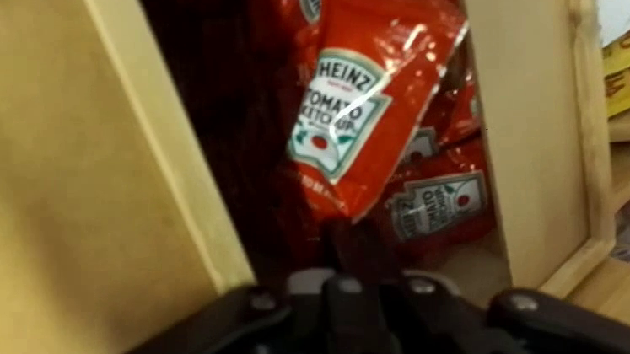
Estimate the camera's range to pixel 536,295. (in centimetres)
13 cm

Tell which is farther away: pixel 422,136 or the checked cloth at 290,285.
There isn't a checked cloth in this view.

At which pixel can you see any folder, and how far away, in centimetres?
I can't see the folder here.

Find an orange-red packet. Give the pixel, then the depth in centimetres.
363,95, 15 cm

